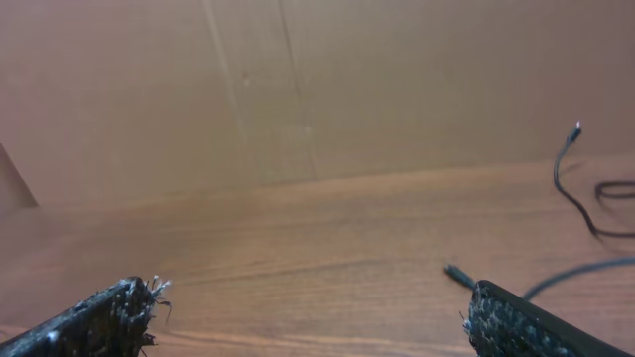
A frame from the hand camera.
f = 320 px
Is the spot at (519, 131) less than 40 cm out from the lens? nope
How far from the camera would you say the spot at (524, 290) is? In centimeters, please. 32.6 cm
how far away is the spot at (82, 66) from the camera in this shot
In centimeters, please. 67.6 cm
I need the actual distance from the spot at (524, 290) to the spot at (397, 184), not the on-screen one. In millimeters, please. 283 mm
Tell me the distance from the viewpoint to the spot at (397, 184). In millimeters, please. 583 mm
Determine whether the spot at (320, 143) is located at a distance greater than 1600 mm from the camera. nope
